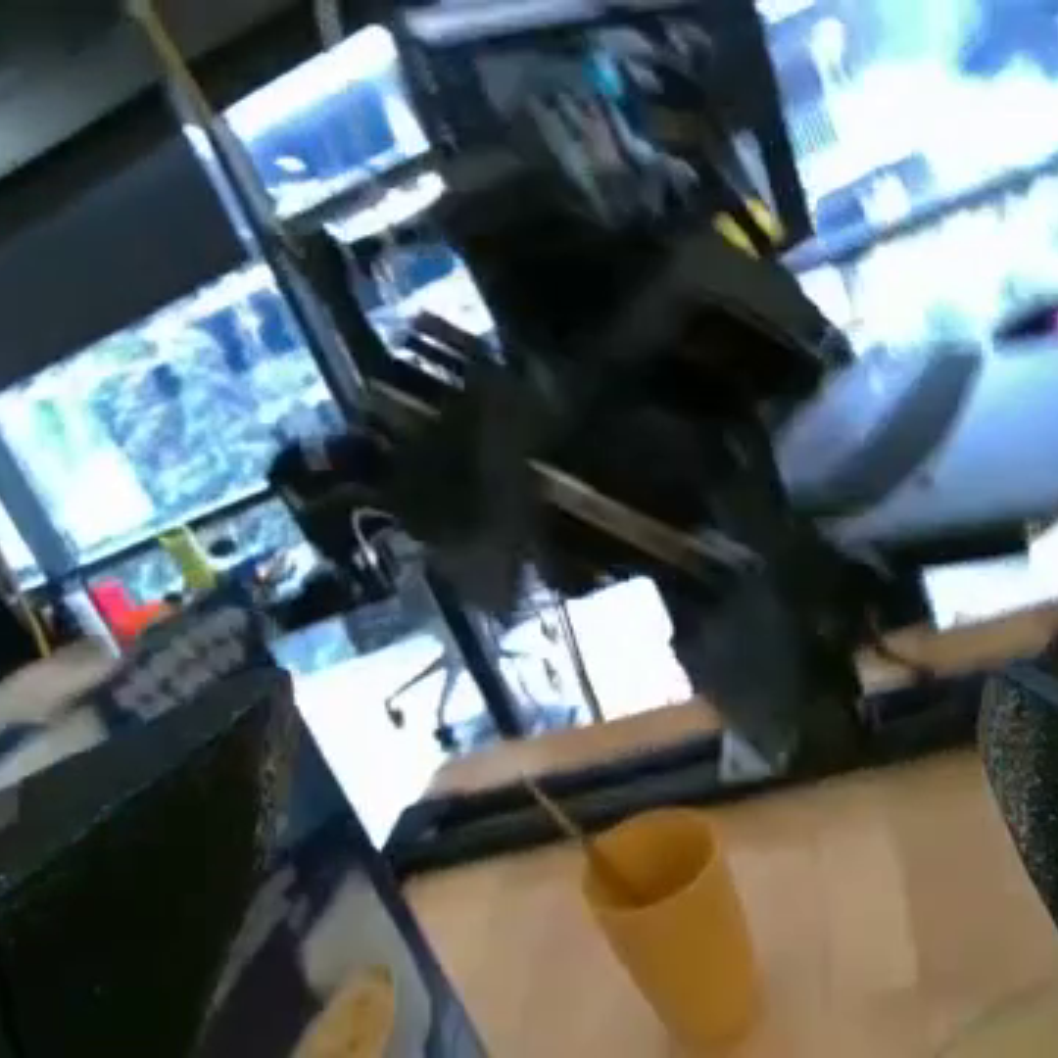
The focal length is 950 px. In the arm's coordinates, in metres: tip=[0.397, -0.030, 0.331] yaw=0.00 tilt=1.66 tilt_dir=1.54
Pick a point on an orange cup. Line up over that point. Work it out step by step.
Orange cup: at (656, 918)
Going straight down, the gripper lands: below the picture
Offset right in the picture ~ -0.059 m
Offset up in the picture ~ 0.308 m
Picture right, in the arm's axes = (cos(yaw), sin(yaw)) = (cos(0.00), sin(0.00)) = (1.000, 0.000)
Picture up, in the arm's axes = (-sin(yaw), cos(yaw)) = (0.000, 1.000)
Move = offset right * picture right + offset up * picture up = -0.059 * (1.000, 0.000) + 0.308 * (0.000, 1.000) = (-0.059, 0.308) m
Goal = tip + move = (0.397, -0.030) + (-0.059, 0.308) = (0.338, 0.278) m
Length of the move = sqrt((-0.059)**2 + 0.308**2) = 0.314 m
Already lined up (within 0.02 m)? 0.314 >= 0.02, so no
